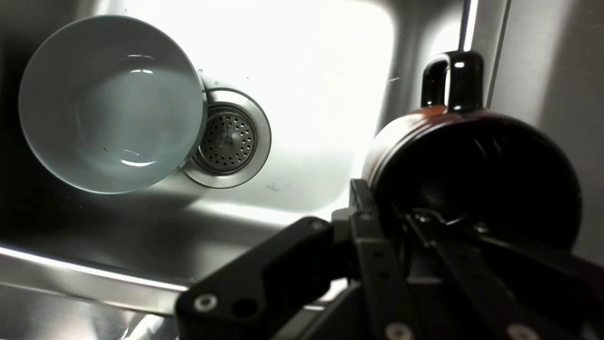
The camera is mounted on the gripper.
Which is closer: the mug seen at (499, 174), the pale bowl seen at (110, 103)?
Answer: The mug
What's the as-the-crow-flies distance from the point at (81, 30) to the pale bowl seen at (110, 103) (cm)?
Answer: 8.0 centimeters
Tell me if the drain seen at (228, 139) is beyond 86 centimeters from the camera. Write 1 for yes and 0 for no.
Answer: 0
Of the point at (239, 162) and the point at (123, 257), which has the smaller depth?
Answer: The point at (123, 257)
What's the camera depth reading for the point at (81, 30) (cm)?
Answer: 34.8 centimeters
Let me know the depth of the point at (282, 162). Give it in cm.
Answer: 39.7 centimeters
